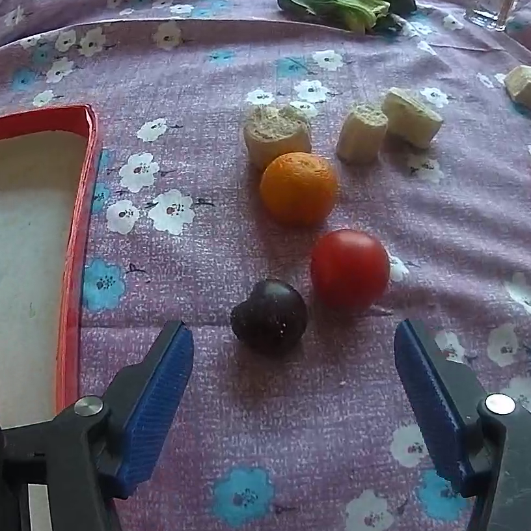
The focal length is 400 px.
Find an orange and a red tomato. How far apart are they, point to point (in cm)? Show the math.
Orange: pixel (297, 185), depth: about 17.3 cm
Red tomato: pixel (348, 261), depth: about 15.2 cm
Difference in the image plane: about 3.6 cm
Depth difference = 17.3 - 15.2 = 2.1 cm
Straight-line distance = sqrt(difference in the image plane^2 + depth difference^2) = sqrt(3.6^2 + 2.1^2) = 4.2 cm
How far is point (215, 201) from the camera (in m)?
0.196
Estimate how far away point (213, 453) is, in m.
0.124
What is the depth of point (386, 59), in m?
0.292
